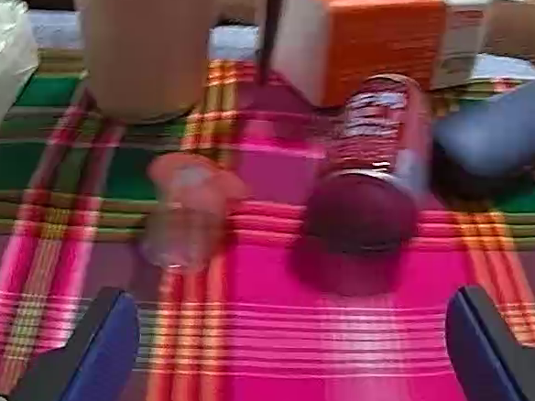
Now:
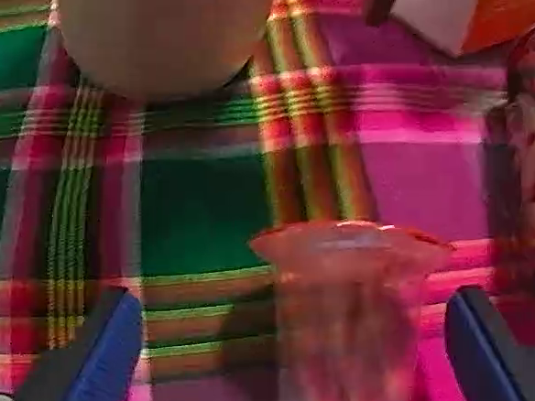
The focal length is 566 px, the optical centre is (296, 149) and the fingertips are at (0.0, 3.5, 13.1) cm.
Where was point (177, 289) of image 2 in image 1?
[118, 204]
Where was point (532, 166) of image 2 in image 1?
[325, 160]
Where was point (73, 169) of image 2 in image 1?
[79, 147]
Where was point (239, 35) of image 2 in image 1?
[175, 87]
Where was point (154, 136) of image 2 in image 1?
[126, 138]
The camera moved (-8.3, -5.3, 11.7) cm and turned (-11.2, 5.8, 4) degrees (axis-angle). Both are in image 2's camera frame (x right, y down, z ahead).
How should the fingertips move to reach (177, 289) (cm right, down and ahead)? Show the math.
Match in image 1: (118, 204)
Lens distortion: small
Without the rotation = (118, 204) rotated by (11.2, -5.8, -4) degrees = (54, 108)
Parallax in y = 108 - 289 = -181 px
Pixels from centre = 108 - 149 = -41 px
Depth = (focal length * move down - pixels from centre * move ahead) / parallax = (566 * (-5.3) - (-41) * 11.7) / (-181) = (-2999.8 - (-479.7)) / (-181) = -2520.1 / (-181) = 13.9 cm
Right of the camera: about -3.0 cm
Down from the camera: about 3.6 cm
Offset = (right, down, depth) - fingertips = (-3.0, 3.6, 13.9) - (0.0, 3.5, 13.1) = (-3.0, 0.1, 0.8) cm
Between the fingers? maybe
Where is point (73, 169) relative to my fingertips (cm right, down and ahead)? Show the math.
Match in image 1: (79, 147)
Lens distortion: large, but it has little effect on this depth
Without the rotation = (79, 147) rotated by (11.2, -5.8, -4) degrees = (2, 51)
Parallax in y = 51 - 169 = -118 px
Pixels from centre = 51 - 149 = -98 px
Depth = (focal length * move down - pixels from centre * move ahead) / parallax = (566 * (-5.3) - (-98) * 11.7) / (-118) = (-2999.8 - (-1146.6)) / (-118) = -1853.2 / (-118) = 15.7 cm
Right of the camera: about -6.5 cm
Down from the camera: about 0.6 cm
Offset = (right, down, depth) - fingertips = (-6.5, 0.6, 15.7) - (0.0, 3.5, 13.1) = (-6.5, -2.9, 2.6) cm
Between the fingers? no
